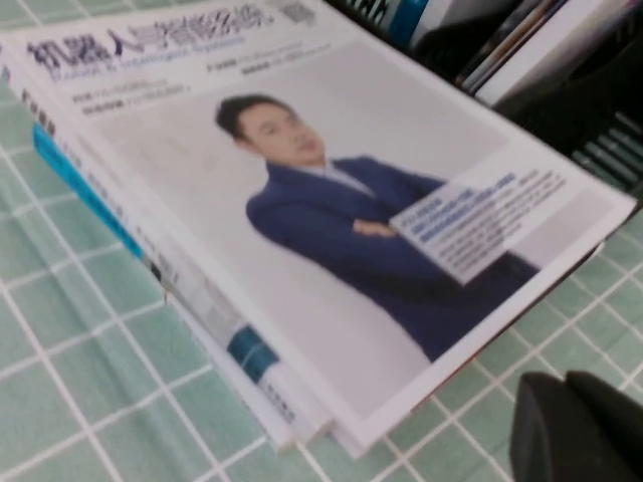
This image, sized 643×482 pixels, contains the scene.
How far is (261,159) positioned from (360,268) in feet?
0.264

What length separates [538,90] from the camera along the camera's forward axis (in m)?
0.397

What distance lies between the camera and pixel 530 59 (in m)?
0.344

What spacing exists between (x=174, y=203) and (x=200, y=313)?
5.3 centimetres

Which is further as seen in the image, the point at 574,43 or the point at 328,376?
the point at 574,43

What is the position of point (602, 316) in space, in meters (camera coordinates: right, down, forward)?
(0.187, 0.045, 0.397)

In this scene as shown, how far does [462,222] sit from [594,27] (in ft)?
0.525

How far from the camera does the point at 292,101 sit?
344mm

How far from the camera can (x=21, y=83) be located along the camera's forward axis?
32.1cm

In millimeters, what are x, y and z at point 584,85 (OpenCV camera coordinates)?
(171, -103, 388)

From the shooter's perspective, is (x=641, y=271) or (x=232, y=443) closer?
(x=232, y=443)

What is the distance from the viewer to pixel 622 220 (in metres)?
0.315

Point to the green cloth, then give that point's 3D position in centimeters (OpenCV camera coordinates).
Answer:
[81, 403], at (-11.0, 7.4, 29.2)

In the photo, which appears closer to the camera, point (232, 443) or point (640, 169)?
point (232, 443)

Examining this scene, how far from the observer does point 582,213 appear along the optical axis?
312 mm

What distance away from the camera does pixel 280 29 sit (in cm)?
38.9

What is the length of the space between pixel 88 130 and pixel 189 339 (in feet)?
0.388

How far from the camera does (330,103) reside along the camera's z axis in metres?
0.348
